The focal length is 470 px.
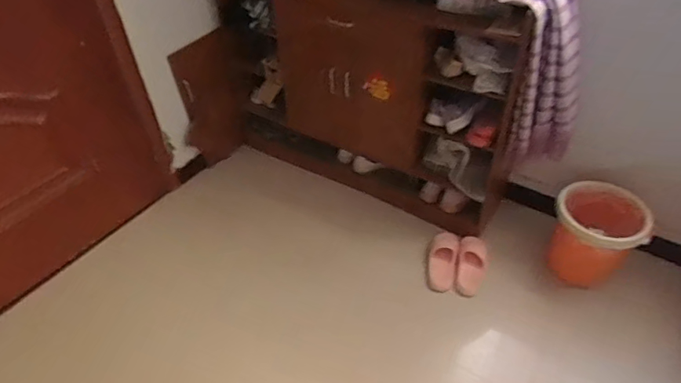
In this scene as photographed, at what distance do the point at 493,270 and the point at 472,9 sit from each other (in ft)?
2.836

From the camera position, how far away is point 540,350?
160.1 cm

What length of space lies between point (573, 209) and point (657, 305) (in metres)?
0.442

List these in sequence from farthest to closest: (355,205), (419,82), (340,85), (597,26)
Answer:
(355,205)
(340,85)
(419,82)
(597,26)

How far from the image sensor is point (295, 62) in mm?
1833

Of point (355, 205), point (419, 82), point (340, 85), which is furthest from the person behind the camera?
point (355, 205)

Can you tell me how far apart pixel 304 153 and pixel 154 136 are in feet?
2.104

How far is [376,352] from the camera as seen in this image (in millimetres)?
1650

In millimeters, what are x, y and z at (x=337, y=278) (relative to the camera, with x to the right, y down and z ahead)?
(-10, 313, 1690)

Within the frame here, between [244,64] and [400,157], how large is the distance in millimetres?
778

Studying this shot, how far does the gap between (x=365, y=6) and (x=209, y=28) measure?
0.787m

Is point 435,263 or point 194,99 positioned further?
point 194,99

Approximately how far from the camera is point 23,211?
1.619 meters

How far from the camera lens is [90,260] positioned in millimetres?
1793

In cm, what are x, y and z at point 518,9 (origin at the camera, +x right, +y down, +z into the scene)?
(46.3, -47.3, 121.6)

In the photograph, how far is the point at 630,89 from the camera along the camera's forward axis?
1.328m

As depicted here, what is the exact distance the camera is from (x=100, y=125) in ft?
5.667

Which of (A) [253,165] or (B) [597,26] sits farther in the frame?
(A) [253,165]

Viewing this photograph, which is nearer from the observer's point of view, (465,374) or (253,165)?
(465,374)

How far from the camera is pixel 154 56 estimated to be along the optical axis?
181.1cm

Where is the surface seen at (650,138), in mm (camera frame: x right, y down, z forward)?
(904, -155, 1369)

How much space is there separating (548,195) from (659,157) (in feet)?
1.474

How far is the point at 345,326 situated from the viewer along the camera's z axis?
1.662m
